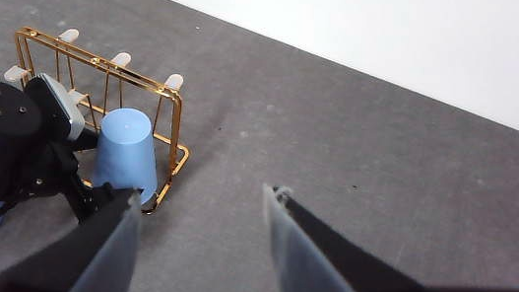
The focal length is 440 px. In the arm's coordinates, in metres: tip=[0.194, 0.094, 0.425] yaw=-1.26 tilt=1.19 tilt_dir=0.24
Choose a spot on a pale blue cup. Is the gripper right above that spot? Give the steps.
Pale blue cup: pixel (126, 158)
Where the gripper would land: below the picture
Gap right in the picture ≈ -0.045 m
Gap up in the picture ≈ 0.242 m
Picture right, in the arm's axes = (cos(yaw), sin(yaw)) = (cos(-1.26), sin(-1.26)) = (0.306, -0.952)
Picture up, in the arm's axes = (-sin(yaw), cos(yaw)) = (0.952, 0.306)
Move = gap right · picture right + gap up · picture up = -0.045 · (0.306, -0.952) + 0.242 · (0.952, 0.306) = (0.217, 0.117) m
Target = tip + move = (0.194, 0.094) + (0.217, 0.117) = (0.411, 0.211) m
Distance to move = √(0.217² + 0.117²) = 0.247 m
Lined up (within 0.02 m)? 0.247 ≥ 0.02, so no
